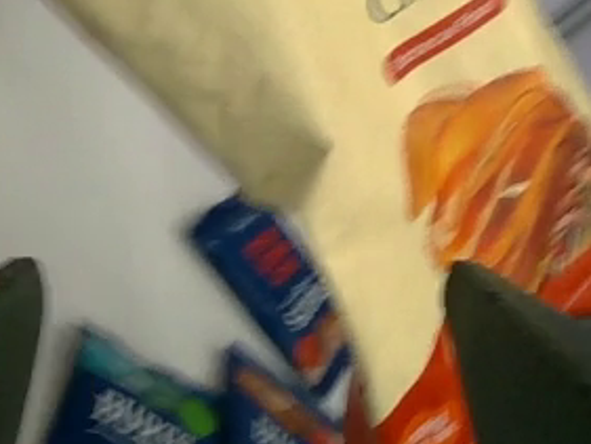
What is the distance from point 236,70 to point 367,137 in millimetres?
42

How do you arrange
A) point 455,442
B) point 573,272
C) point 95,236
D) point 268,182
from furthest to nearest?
point 95,236 > point 573,272 > point 455,442 > point 268,182

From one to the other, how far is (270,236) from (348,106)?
1.861ft

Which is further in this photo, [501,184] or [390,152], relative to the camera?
[501,184]

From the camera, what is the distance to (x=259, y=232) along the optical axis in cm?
78.0

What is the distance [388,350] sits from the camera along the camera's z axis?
23.0 centimetres

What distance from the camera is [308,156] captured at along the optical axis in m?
0.212

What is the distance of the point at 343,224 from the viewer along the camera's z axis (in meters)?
0.220

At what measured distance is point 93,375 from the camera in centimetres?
55.2

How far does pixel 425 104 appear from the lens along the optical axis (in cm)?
24.5

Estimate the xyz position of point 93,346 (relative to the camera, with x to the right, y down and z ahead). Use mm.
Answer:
(-140, 85, 567)

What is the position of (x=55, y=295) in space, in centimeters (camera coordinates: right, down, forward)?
(-17.6, 5.4, 59.8)

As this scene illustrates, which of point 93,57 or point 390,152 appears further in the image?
point 93,57

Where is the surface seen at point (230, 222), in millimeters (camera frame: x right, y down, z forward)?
(-61, -1, 758)

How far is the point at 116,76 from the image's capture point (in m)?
0.791

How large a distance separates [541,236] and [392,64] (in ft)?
0.301

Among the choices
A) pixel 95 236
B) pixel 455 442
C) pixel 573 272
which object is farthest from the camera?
pixel 95 236

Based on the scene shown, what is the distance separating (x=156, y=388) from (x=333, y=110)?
41.0 cm

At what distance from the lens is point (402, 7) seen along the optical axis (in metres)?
0.237

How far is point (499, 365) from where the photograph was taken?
4.88 inches

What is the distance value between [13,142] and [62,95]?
0.289 feet

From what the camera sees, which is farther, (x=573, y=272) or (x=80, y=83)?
(x=80, y=83)

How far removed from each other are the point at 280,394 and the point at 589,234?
416 millimetres
